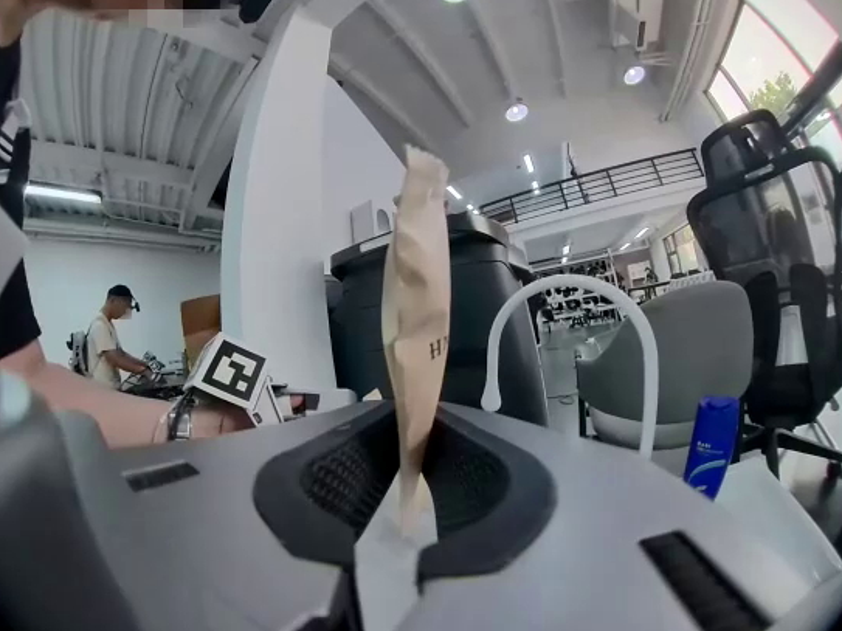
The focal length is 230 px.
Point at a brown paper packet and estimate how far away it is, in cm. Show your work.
Pixel: (419, 270)
Opposite edges: (383, 338), (446, 341)
Size in pixels = sqrt((446 - 383)**2 + (341 - 338)**2) = 63 px
Physical size ~ 2.3 cm
Depth = focal length * physical size / size in pixels = 230 * 2.3 / 63 = 8.4 cm
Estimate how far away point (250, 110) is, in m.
0.595
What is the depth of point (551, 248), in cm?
536.5
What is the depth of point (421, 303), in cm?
8.0
